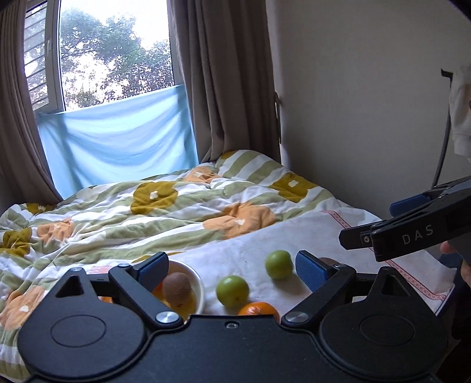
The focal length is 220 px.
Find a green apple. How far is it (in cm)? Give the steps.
Position in the image: (232, 292)
Opposite edges: (217, 299), (248, 285)
Span in pixels = sqrt((248 - 217)**2 + (299 - 285)**2) = 34 px
Physical span ~ 5.3 cm
Distance = focal length * physical span / span in pixels = 220 * 5.3 / 34 = 34.3 cm
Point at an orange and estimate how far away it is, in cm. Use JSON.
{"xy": [259, 309], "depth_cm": 28.0}
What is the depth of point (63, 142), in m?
1.20
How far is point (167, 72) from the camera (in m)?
1.30
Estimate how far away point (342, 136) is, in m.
1.00
